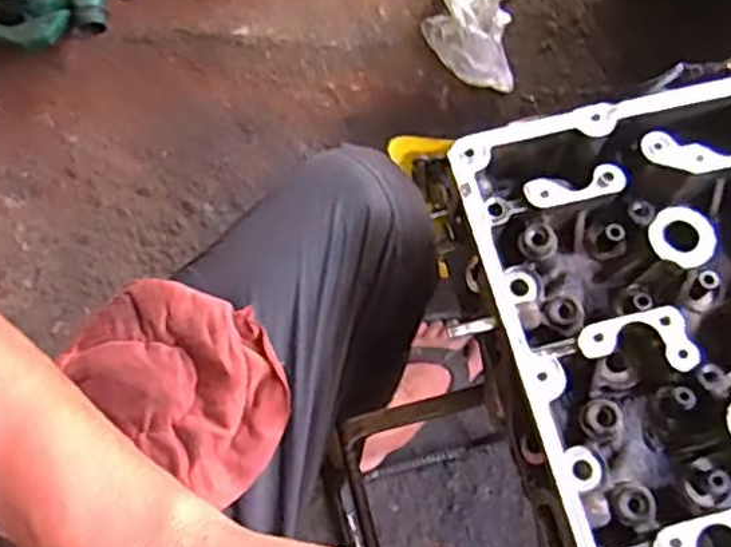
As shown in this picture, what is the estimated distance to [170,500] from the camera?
1.013ft

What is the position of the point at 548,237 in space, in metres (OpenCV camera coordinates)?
(0.104, -0.021, 0.443)

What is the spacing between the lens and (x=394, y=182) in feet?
1.766

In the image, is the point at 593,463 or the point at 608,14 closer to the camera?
the point at 593,463

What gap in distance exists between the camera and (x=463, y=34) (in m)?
1.034

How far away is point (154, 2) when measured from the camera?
3.549 feet

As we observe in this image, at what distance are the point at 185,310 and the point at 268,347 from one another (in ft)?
0.184

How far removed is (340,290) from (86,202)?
0.640m

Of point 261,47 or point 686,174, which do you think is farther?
point 261,47

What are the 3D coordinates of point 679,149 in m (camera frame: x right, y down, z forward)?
(0.184, -0.073, 0.455)

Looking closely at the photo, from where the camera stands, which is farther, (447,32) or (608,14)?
(608,14)

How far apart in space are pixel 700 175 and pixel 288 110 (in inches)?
28.19

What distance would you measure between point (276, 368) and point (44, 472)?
17.6cm

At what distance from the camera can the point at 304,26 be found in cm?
107.4

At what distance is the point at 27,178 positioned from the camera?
3.400 ft

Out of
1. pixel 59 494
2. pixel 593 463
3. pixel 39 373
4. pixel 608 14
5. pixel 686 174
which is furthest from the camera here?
pixel 608 14

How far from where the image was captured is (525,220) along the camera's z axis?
450 mm

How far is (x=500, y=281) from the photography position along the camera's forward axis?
16.80 inches

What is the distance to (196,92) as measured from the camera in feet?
3.512

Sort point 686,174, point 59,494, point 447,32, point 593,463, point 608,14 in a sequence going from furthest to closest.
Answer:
point 608,14 > point 447,32 > point 686,174 > point 593,463 > point 59,494

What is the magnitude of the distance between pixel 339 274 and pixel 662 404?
208mm

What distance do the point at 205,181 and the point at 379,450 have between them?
0.436 metres

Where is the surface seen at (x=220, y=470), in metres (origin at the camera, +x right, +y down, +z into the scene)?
(-0.087, 0.117, 0.465)
